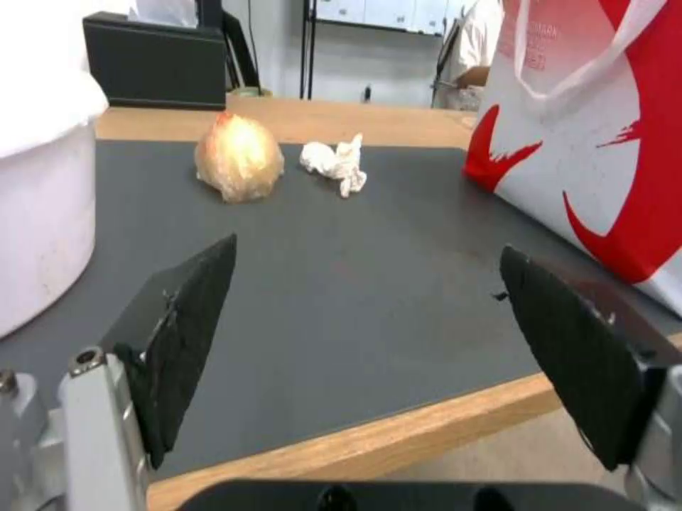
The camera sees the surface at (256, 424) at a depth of 18.5 cm.
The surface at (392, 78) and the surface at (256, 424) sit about 347.4 cm from each other.
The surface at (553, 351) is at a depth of 9.9 cm.
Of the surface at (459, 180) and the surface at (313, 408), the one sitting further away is the surface at (459, 180).
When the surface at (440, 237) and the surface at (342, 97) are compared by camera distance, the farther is the surface at (342, 97).
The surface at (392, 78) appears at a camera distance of 334.0 cm.
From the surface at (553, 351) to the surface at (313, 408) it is 13.2 cm.
